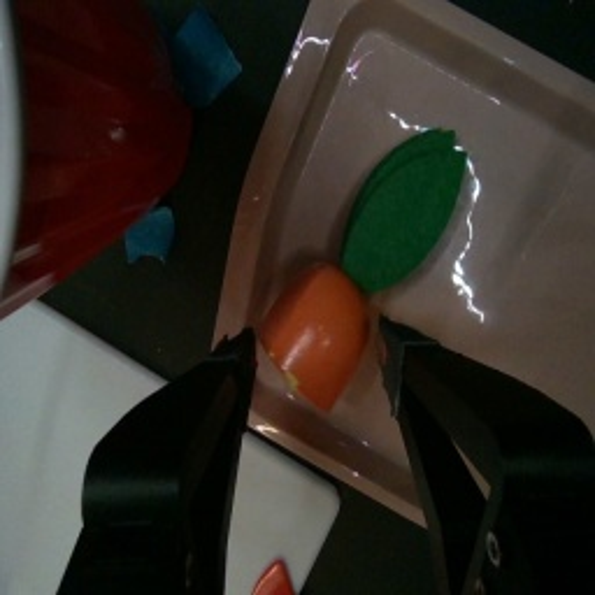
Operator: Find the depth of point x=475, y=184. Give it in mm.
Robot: 182 millimetres
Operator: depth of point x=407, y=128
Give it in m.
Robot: 0.181 metres
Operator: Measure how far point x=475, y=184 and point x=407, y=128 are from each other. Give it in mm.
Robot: 40 millimetres
